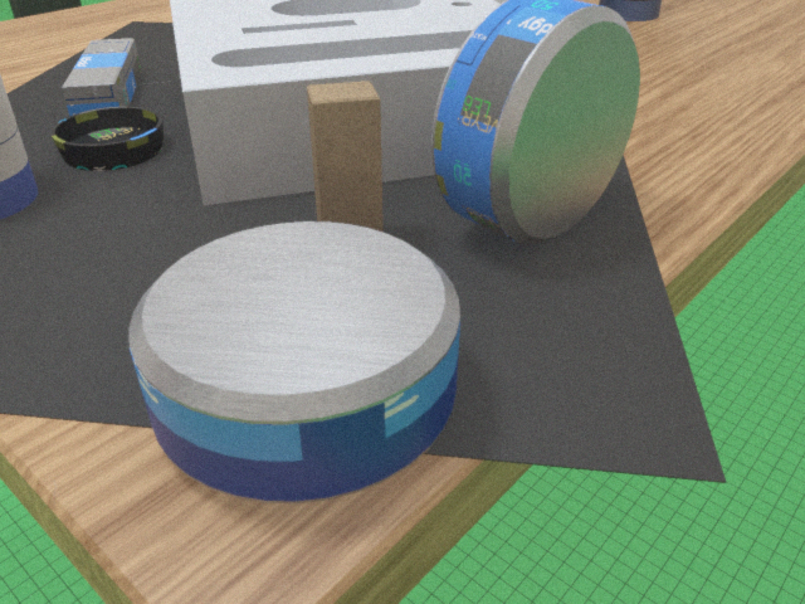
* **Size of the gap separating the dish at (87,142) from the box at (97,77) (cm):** 1
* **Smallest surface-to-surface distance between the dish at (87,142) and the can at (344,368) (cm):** 14
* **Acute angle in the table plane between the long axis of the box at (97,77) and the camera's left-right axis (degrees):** 79
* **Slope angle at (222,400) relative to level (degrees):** 45
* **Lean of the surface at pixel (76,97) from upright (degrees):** 0
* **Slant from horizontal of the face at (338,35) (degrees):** 1
